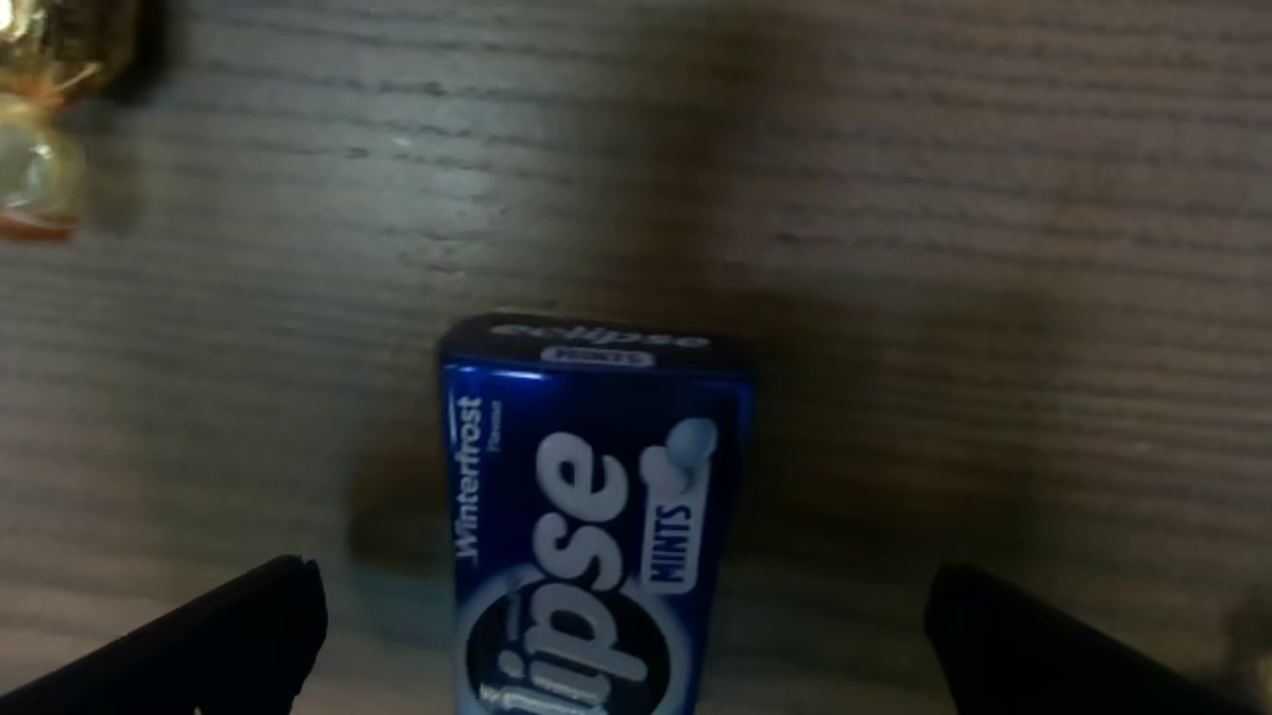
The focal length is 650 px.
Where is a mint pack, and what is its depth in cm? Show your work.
Position in the image: (595, 537)
Edges: (452, 514), (728, 514)
Apparent size = 728 - 452 = 276 px
True size ≈ 3.4 cm
Distance from the camera = focal length × true size / apparent size = 650 × 3.4 / 276 = 8.0 cm
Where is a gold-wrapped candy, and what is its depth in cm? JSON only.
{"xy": [46, 120], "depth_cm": 8.4}
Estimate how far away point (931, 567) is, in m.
0.105
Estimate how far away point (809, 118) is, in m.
0.088
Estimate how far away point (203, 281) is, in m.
0.097
